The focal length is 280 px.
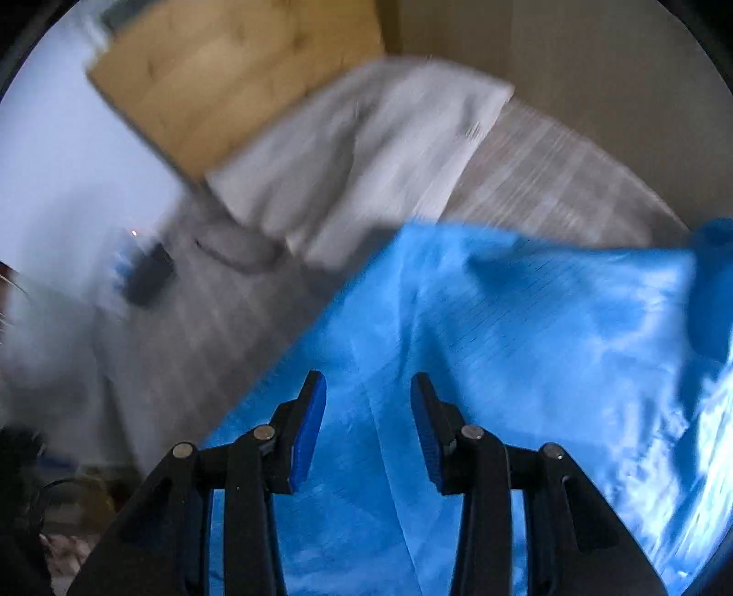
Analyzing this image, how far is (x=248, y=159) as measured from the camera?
257mm

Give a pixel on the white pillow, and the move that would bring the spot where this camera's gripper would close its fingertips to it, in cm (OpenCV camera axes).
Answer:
(367, 151), offset (-0.2, -16.2, 7.9)

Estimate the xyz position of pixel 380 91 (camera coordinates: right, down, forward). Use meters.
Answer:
(0.012, -0.220, 0.230)

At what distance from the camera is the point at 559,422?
0.12 metres

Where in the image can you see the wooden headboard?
[229, 78]

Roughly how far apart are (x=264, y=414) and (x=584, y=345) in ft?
0.60

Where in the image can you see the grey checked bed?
(550,184)

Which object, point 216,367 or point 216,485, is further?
point 216,367

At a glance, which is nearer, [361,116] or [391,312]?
[391,312]

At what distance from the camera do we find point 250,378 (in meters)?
0.19

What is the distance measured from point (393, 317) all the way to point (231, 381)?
0.449ft

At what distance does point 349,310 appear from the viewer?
0.15 metres

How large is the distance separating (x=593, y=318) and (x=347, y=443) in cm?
15.5

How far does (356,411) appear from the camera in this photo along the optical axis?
0.476ft

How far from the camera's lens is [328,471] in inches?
5.35

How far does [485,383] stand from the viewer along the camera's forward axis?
0.13m

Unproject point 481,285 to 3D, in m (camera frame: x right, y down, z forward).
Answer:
(0.064, -0.011, 0.151)

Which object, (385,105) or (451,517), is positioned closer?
(451,517)

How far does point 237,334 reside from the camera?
20.8cm

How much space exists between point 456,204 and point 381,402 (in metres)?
0.15
